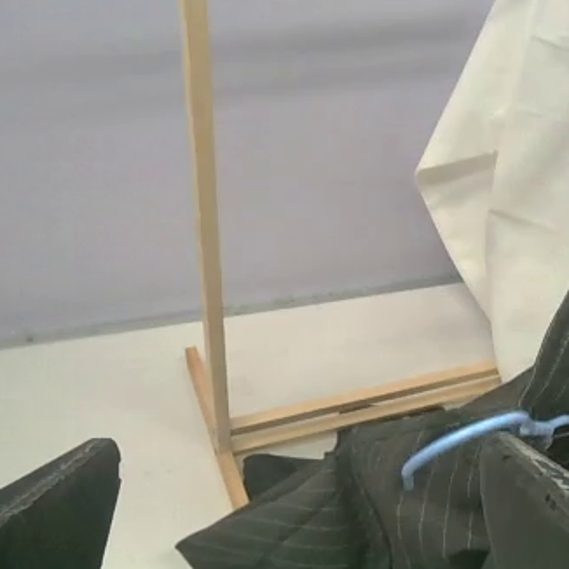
The left/right displacement of the dark cloth at (339, 561) relative to the tool tip is 11 mm right.
Relative to the camera, the dark cloth at (339, 561) sits at a depth of 401 mm.
